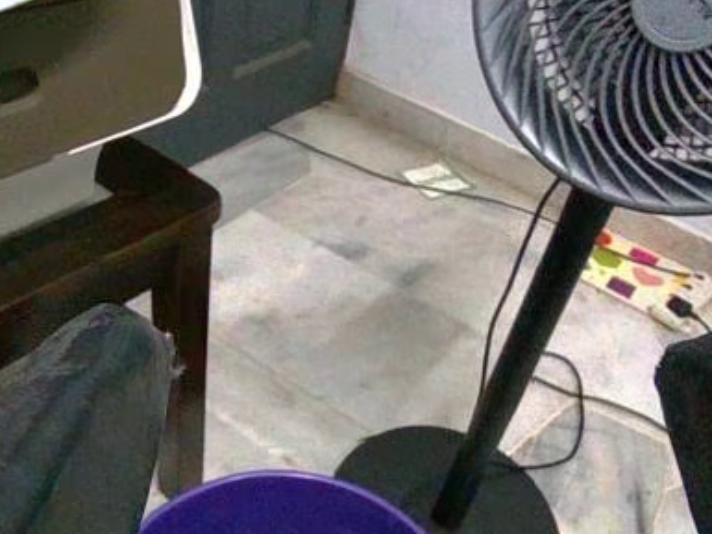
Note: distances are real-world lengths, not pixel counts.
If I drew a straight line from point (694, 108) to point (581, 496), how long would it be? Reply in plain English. roughly 685 millimetres
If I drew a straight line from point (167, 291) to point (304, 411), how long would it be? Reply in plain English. roughly 403 millimetres
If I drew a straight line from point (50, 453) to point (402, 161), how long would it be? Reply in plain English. roughly 1526 millimetres
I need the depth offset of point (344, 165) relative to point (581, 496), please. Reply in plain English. Looks like 530 millimetres.
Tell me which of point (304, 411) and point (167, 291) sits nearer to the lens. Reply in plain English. Point (167, 291), by the look of it.
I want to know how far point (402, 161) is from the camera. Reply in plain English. The camera is 1567 millimetres from point (402, 161).
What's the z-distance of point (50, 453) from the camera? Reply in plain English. It's about 65 millimetres away.
